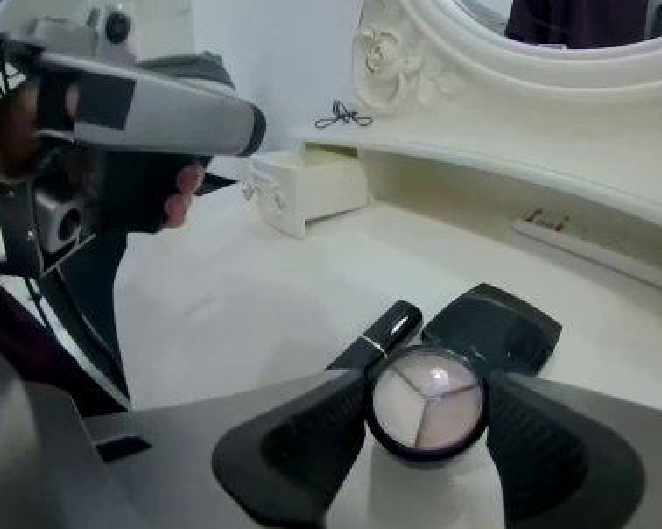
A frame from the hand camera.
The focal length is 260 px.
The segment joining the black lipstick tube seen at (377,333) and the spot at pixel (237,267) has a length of 183 millimeters.
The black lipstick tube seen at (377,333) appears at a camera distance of 150 millimeters.
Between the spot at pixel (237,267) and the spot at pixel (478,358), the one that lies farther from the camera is the spot at pixel (237,267).
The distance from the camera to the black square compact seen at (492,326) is 131 millimeters.
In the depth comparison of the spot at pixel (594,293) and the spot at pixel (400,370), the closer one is the spot at pixel (400,370).
